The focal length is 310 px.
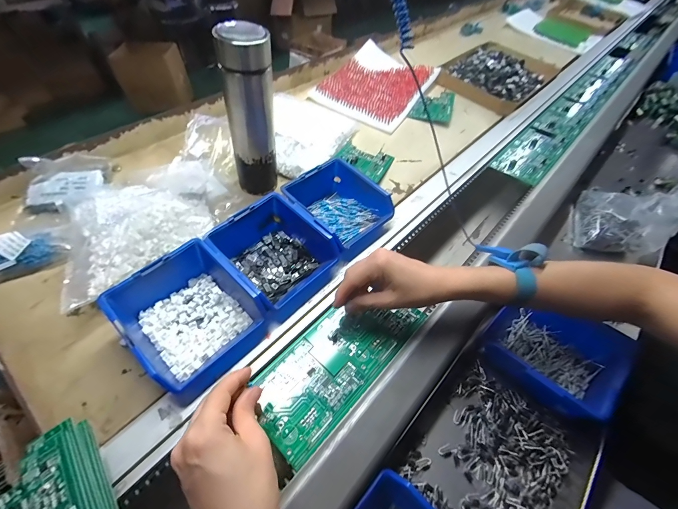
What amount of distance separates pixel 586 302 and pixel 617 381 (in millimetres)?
88

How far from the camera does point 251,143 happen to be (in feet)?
1.42

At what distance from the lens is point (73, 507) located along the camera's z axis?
22.4 cm

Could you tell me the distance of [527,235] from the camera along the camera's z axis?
0.69 meters

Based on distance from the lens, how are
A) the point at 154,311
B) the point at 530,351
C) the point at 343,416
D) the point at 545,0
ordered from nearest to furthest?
the point at 343,416 < the point at 154,311 < the point at 530,351 < the point at 545,0

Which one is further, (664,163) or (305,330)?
(664,163)

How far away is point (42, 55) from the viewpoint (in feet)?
6.18

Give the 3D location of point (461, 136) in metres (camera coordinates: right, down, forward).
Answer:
(0.269, -0.260, 0.674)

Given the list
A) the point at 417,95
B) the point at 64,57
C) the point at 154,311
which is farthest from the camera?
the point at 64,57

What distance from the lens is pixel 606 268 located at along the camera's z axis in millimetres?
307

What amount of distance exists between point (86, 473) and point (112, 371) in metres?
0.11

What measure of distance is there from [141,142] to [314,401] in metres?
0.51

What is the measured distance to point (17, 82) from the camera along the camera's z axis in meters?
1.89

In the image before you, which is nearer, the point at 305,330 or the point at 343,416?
the point at 343,416

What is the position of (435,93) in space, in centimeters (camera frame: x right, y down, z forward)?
(25.3, -42.2, 80.3)

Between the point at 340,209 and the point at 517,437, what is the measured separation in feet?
1.20

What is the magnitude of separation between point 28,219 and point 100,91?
226.8cm

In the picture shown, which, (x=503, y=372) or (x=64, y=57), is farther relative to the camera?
(x=64, y=57)

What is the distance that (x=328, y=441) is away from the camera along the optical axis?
0.962ft

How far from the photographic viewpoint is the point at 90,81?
2.02 meters

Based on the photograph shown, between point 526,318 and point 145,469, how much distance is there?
0.47 metres

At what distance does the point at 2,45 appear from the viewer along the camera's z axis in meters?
1.79

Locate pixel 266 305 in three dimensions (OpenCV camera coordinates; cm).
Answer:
(-8.0, 5.7, 33.9)
